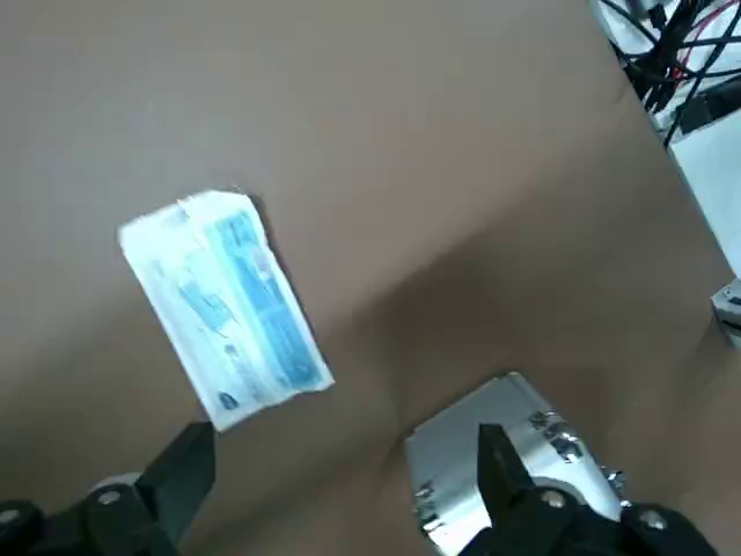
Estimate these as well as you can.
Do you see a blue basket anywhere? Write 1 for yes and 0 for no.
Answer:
0
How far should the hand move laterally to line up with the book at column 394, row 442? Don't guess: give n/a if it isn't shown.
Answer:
n/a
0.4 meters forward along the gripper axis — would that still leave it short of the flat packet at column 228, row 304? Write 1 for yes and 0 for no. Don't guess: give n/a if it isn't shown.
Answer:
0
